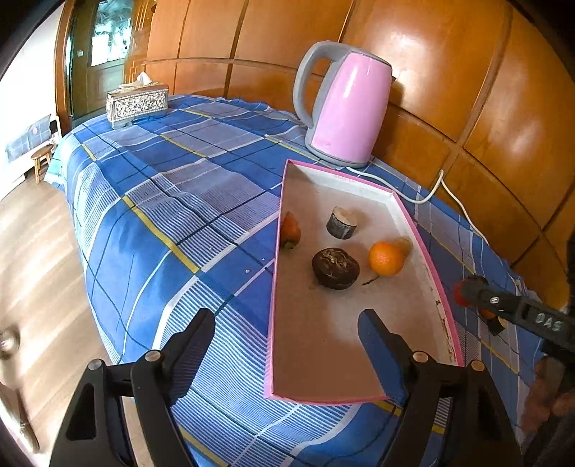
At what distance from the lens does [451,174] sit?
0.425m

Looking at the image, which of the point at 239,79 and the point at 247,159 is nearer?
the point at 247,159

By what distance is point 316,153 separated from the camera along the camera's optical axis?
1.323 feet

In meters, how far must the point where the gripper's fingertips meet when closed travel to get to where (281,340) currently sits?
0.045

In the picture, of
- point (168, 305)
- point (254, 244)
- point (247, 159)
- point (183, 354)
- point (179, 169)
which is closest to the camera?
point (183, 354)

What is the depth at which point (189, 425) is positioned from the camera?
5.06 inches

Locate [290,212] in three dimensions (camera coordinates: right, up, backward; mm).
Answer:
(5, 45, -261)

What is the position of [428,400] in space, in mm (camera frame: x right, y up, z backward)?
(45, -47, -46)

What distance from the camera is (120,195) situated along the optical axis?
22.5cm

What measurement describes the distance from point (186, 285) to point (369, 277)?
0.592 ft

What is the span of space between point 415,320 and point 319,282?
0.115 m

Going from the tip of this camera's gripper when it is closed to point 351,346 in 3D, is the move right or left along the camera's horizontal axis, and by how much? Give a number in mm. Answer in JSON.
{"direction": "right", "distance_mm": 55}

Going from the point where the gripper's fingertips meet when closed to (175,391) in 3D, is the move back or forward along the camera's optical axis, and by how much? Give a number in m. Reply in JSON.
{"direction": "back", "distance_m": 0.071}

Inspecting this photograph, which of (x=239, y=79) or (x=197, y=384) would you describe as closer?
(x=197, y=384)

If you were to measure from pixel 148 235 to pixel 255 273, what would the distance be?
12.0cm

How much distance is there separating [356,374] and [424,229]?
0.298 metres

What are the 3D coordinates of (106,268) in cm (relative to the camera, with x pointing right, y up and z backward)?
(-21.0, -2.2, -19.5)

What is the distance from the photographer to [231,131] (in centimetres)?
42.1

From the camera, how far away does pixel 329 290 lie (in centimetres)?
20.0

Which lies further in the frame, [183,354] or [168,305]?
[168,305]

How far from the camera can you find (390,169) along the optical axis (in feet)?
1.539

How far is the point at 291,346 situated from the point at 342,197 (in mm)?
235

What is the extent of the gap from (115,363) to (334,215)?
319mm

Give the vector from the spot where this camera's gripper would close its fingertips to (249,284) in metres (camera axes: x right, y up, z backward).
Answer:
(-0.031, 0.006, -0.054)

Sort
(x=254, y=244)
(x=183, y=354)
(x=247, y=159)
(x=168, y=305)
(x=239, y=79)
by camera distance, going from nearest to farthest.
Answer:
(x=183, y=354) → (x=168, y=305) → (x=254, y=244) → (x=247, y=159) → (x=239, y=79)

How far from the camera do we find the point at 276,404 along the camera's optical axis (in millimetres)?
140

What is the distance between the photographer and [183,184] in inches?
10.27
